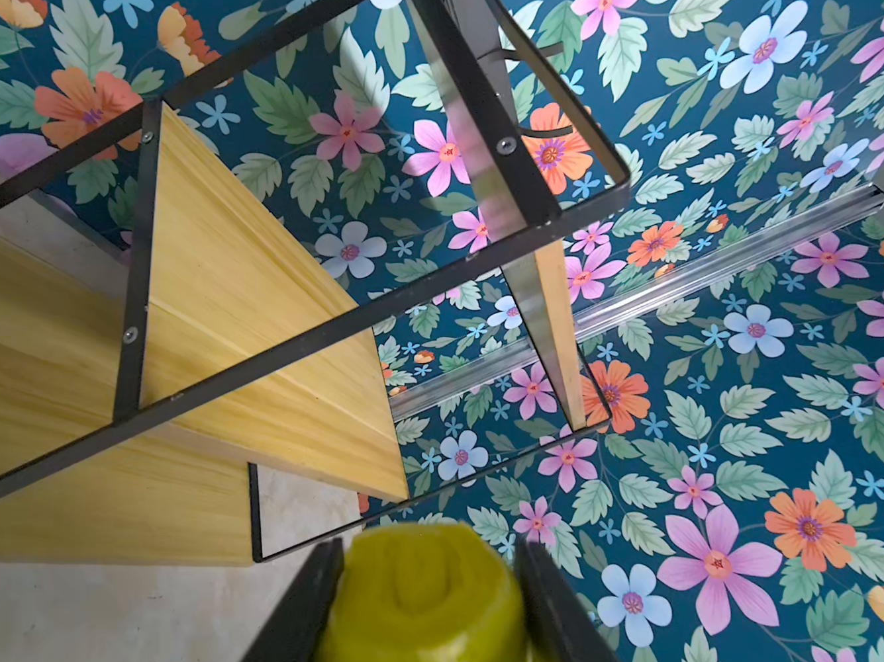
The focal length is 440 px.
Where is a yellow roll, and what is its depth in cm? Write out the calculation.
Position in the image: (423, 641)
Opposite edges: (329, 615), (524, 615)
Apparent span = 524 - 329 = 195 px
Actual span ≈ 3.4 cm
Distance = focal length * actual span / apparent span = 440 * 3.4 / 195 = 7.7 cm
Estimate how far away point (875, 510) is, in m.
0.558
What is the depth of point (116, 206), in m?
0.434
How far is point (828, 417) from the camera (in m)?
0.623
